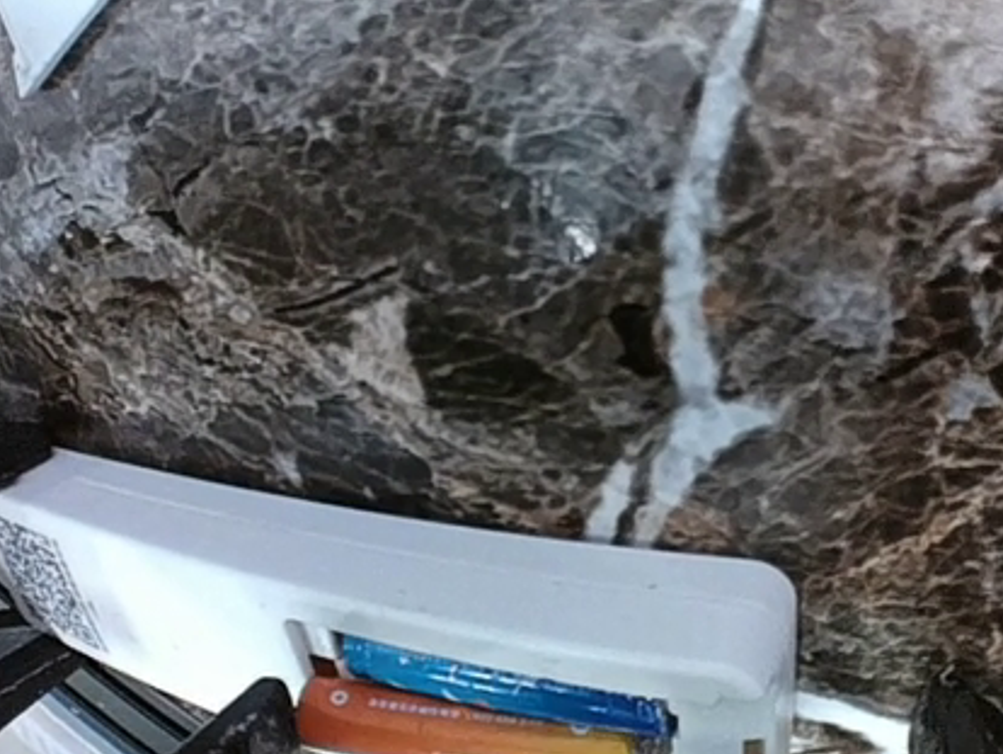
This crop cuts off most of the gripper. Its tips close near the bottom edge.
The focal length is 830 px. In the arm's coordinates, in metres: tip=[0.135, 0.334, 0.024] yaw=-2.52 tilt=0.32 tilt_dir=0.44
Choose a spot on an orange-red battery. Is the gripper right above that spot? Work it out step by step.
Orange-red battery: at (364, 718)
Spot straight below the gripper: (605, 728)
Error right in the image ≈ -0.029 m
Error up in the image ≈ 0.000 m
Image right, in the arm's axes = (cos(yaw), sin(yaw)) = (cos(-2.52), sin(-2.52)) = (-0.813, -0.582)
Image up, in the arm's axes = (-sin(yaw), cos(yaw)) = (0.582, -0.813)
Move = error right × image right + error up × image up = -0.029 × (-0.813, -0.582) + 0.000 × (0.582, -0.813) = (0.024, 0.017) m
New position = tip + move = (0.135, 0.334) + (0.024, 0.017) = (0.159, 0.351) m
Length of the move = √(0.024² + 0.017²) = 0.029 m
Lined up (within 0.02 m)? 0.029 ≥ 0.02, so no
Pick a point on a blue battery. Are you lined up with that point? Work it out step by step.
Blue battery: at (422, 675)
Spot straight below the gripper: (605, 728)
Error right in the image ≈ -0.021 m
Error up in the image ≈ 0.008 m
Image right, in the arm's axes = (cos(yaw), sin(yaw)) = (cos(-2.52), sin(-2.52)) = (-0.813, -0.582)
Image up, in the arm's axes = (-sin(yaw), cos(yaw)) = (0.582, -0.813)
Move = error right × image right + error up × image up = -0.021 × (-0.813, -0.582) + 0.008 × (0.582, -0.813) = (0.022, 0.006) m
New position = tip + move = (0.135, 0.334) + (0.022, 0.006) = (0.157, 0.340) m
Length of the move = √(0.022² + 0.006²) = 0.023 m
Lined up (within 0.02 m)? 0.023 ≥ 0.02, so no
